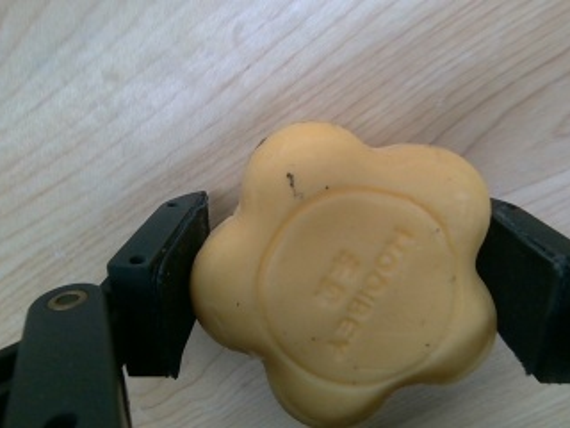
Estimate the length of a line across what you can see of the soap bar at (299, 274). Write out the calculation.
Physical span ≈ 5.0 cm
Edge pixels: (193, 274), (476, 274)
Span in pixels = 476 - 193 = 283 px
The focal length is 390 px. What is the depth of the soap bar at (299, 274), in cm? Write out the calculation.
Distance from the camera = focal length * physical span / span in pixels = 390 * 5.0 / 283 = 6.9 cm
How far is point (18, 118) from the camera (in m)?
0.101
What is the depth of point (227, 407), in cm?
12.1
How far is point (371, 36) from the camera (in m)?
0.097
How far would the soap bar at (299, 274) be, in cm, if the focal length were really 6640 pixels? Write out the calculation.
Distance from the camera = focal length * physical span / span in pixels = 6640 * 5.0 / 283 = 117.3 cm
